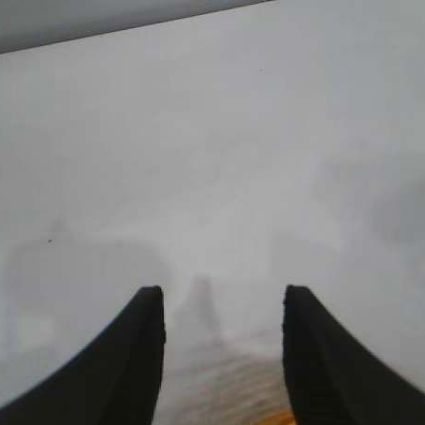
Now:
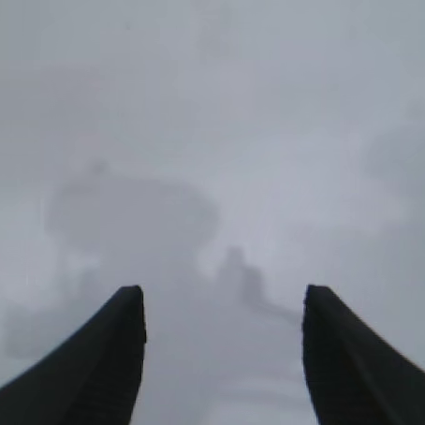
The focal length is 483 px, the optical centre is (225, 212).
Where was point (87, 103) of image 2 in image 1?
out of view
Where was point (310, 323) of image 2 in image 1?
on the gripper
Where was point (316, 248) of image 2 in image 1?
out of view
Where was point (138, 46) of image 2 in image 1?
out of view
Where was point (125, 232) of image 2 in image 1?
out of view
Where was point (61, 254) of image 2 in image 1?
out of view
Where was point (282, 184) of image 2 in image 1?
out of view
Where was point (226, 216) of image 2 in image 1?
out of view
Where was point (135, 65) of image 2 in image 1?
out of view
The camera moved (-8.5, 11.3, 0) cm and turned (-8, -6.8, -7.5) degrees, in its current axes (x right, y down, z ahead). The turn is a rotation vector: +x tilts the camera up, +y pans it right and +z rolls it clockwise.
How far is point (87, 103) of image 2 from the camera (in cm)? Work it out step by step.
Same point in image 1: out of view, so can't triangulate
Estimated depth ≈ 26.1 cm
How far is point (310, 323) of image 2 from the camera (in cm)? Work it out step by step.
Same point in image 1: it moves with the camera, so can't triangulate
Estimated depth ≈ 11.6 cm
